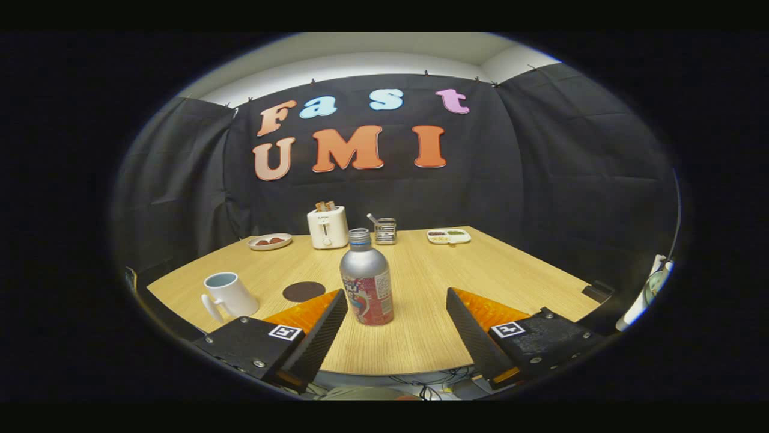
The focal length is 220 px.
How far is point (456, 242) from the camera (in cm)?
59.3
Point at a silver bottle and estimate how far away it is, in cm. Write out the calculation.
Location: (364, 268)
Endpoints: (342, 280), (389, 273)
Span in pixels = √((389 − 342)² + (280 − 273)²) = 48 px
Physical span ≈ 4.8 cm
Distance from the camera = focal length × physical span ÷ span in pixels = 220 × 4.8 ÷ 48 = 22.0 cm
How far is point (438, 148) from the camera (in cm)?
81.2
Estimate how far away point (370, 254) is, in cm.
21.0
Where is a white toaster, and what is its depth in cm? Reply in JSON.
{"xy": [327, 221], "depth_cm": 56.4}
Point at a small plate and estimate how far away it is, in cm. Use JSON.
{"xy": [268, 247], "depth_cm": 54.8}
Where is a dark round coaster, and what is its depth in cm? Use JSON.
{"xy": [300, 292], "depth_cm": 30.7}
